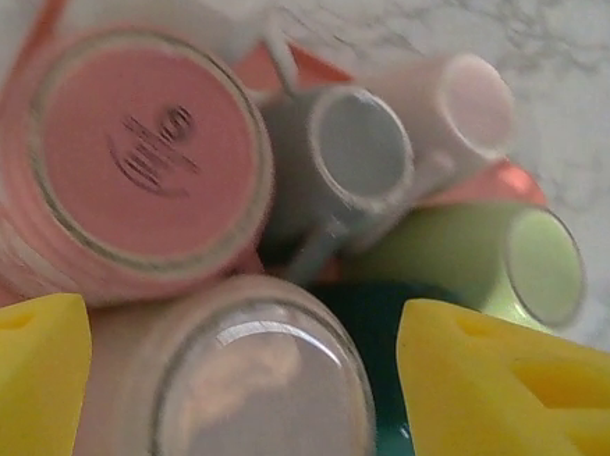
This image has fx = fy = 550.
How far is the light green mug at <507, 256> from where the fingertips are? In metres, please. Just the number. 0.186
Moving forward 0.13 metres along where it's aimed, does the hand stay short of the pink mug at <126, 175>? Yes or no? No.
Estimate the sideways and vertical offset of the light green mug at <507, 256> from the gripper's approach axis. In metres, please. 0.115 right, then 0.084 down
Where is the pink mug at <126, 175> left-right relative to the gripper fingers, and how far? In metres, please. 0.035 left
